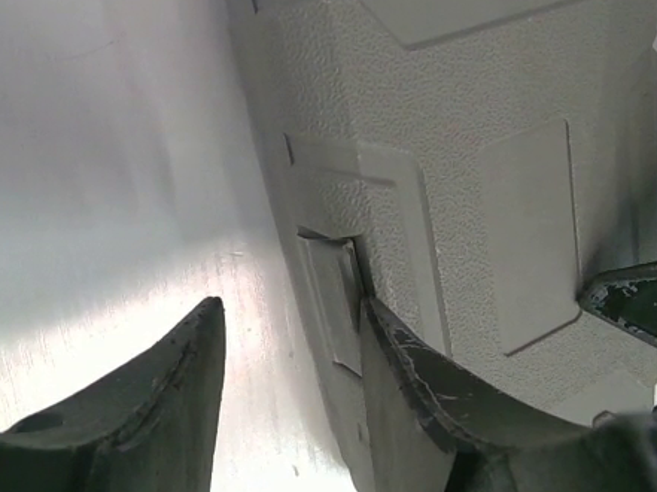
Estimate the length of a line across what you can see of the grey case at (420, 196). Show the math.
Actual size ≈ 12.1 cm
Edges: (272, 198), (656, 195)
Size in pixels = √((656 - 272)² + (198 - 195)²) = 384 px
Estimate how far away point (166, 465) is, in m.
0.081
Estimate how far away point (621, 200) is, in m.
0.175
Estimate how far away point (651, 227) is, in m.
0.186
